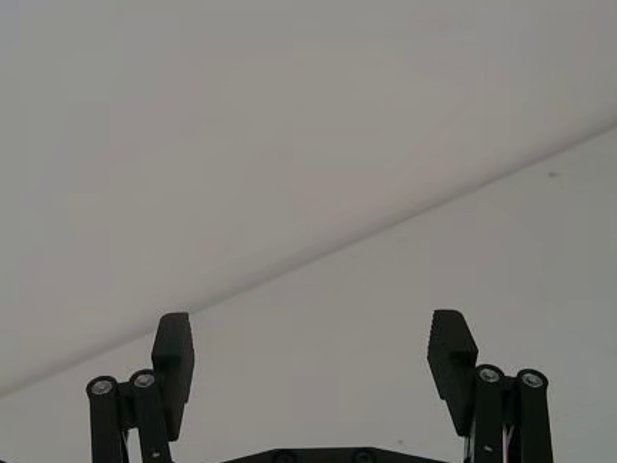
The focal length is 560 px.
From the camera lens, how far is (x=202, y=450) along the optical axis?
0.386 meters

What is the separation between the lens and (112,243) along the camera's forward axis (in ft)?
1.434

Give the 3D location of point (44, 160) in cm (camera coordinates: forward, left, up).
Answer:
(38.9, 18.4, 4.9)

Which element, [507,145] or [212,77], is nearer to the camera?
[212,77]

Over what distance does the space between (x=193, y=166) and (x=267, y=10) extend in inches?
5.14

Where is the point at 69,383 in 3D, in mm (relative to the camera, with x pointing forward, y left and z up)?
(446, 196, -124)

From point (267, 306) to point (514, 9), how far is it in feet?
1.146

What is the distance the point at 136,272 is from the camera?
45.7cm

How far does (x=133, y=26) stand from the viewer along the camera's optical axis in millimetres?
391

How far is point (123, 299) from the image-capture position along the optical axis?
18.06 inches

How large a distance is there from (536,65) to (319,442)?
16.45 inches

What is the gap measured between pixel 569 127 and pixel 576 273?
0.235 m

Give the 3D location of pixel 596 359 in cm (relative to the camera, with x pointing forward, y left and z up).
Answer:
(37.3, -19.1, -8.5)

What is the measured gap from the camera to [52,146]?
1.273 ft

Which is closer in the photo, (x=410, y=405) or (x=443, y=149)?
(x=410, y=405)

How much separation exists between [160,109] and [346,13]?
162mm

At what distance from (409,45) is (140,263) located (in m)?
0.289

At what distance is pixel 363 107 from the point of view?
49.2cm

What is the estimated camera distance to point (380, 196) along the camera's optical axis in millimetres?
544

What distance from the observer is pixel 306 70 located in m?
0.454

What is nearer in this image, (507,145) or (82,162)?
(82,162)
